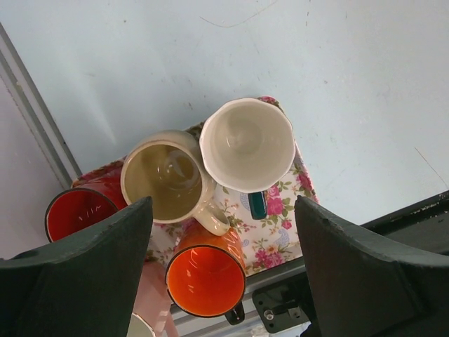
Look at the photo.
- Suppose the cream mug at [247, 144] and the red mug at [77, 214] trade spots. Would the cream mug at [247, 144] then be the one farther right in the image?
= no
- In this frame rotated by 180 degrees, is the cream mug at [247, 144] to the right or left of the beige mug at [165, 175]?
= left
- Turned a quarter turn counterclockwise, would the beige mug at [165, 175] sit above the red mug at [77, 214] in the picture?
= yes
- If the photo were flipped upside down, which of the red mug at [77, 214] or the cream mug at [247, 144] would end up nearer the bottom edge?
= the cream mug
